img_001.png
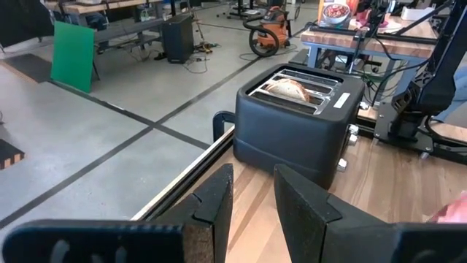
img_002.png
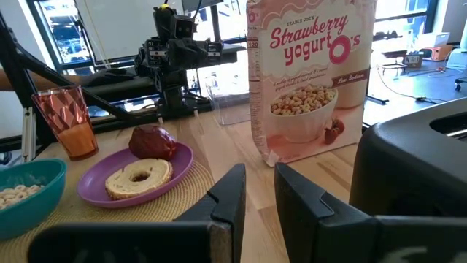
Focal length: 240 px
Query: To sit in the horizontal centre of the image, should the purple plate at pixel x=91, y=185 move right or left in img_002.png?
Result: right
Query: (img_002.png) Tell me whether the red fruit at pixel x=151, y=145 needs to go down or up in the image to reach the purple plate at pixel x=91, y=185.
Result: down
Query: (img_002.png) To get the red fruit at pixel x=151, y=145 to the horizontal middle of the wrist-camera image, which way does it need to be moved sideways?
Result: right
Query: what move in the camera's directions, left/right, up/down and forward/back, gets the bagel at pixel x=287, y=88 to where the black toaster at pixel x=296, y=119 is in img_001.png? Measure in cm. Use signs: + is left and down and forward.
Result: (-0.1, 6.8, -7.2)
